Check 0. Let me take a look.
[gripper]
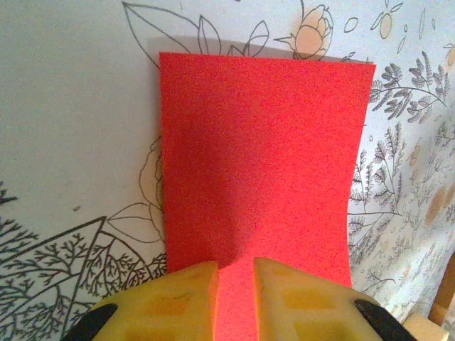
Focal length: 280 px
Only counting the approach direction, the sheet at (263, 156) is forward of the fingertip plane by 1 cm.
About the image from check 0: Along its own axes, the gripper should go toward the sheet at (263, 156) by 1 cm right and 4 cm up.
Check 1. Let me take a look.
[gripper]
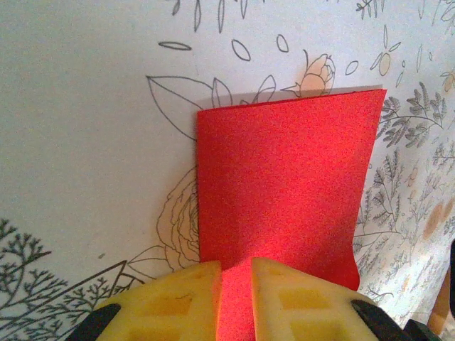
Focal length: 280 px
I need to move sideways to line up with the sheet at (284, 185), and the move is 2 cm right.
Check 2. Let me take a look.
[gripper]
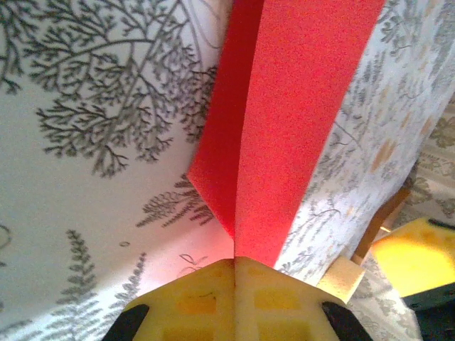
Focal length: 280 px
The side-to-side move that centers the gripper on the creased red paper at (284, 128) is 2 cm right.
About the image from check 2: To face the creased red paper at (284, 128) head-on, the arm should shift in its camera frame up.
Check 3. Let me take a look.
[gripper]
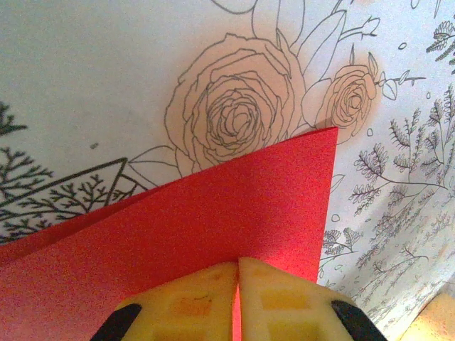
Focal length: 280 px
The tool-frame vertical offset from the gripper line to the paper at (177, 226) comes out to 3 cm up.
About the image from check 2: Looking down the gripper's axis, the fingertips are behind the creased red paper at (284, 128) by 5 cm.
